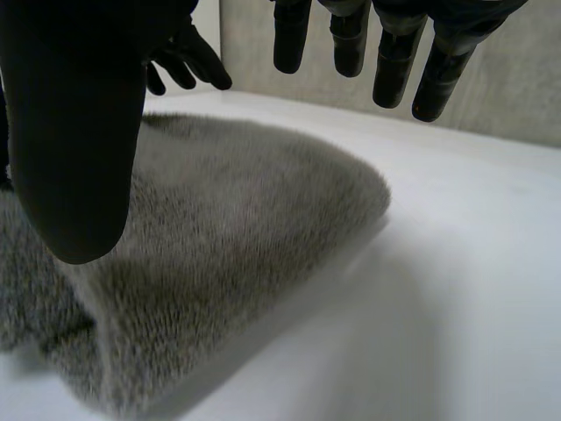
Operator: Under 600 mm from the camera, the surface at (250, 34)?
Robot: nope
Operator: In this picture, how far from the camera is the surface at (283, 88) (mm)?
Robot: 790 mm
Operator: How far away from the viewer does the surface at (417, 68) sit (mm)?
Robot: 593 mm
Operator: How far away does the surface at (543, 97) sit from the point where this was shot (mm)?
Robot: 493 mm
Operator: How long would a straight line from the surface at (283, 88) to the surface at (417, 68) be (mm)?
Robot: 303 mm
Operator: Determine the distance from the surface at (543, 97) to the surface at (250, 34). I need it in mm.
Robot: 606 mm
